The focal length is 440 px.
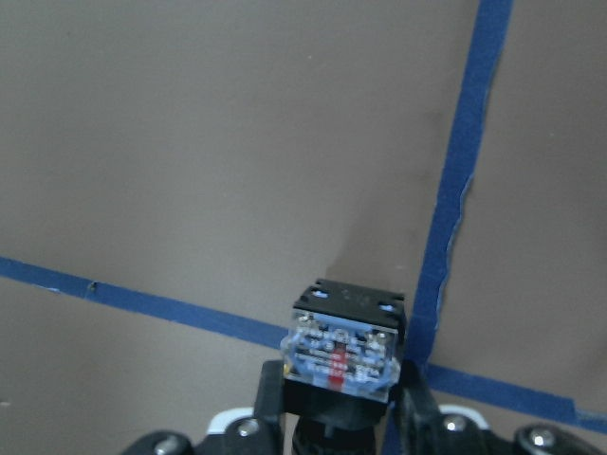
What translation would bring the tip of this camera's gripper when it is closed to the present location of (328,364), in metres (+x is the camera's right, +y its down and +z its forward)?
(-0.005, -0.016, -0.025)

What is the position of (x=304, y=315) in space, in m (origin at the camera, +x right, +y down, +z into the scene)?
(0.000, 0.027, 0.136)

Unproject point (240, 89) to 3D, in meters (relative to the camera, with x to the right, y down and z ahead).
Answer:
(-0.023, -0.051, 0.161)

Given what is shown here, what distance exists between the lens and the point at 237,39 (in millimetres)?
158

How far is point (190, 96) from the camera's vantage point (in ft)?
0.545

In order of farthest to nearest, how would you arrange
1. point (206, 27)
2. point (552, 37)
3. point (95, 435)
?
point (95, 435) > point (206, 27) > point (552, 37)

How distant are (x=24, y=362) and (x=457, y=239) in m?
0.207

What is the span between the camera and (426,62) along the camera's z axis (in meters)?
0.143

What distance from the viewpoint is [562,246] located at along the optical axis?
0.465 ft

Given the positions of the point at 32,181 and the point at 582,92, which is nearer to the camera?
the point at 582,92

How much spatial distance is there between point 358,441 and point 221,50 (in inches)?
5.64

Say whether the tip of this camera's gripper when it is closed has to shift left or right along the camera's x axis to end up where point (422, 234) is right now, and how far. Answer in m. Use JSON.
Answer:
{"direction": "right", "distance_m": 0.029}

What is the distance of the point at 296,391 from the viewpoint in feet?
0.458

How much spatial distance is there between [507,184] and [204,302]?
0.122 meters

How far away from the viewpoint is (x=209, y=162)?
169 millimetres

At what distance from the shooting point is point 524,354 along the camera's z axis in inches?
5.93

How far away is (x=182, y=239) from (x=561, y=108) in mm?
141

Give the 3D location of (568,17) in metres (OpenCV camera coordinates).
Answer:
(0.079, -0.063, 0.131)

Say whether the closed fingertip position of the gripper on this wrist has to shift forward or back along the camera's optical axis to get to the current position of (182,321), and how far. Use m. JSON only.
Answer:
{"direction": "forward", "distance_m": 0.024}

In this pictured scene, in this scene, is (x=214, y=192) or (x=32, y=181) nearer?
(x=214, y=192)

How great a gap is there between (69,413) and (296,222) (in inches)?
5.88

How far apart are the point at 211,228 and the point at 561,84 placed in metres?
0.129

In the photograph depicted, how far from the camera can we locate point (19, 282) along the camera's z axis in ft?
0.669

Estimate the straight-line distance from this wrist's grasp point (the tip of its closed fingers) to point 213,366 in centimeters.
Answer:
5.5

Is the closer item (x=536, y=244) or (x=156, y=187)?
(x=536, y=244)

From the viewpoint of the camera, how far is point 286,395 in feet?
0.463

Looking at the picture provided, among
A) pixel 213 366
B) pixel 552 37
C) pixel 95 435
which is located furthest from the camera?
pixel 95 435
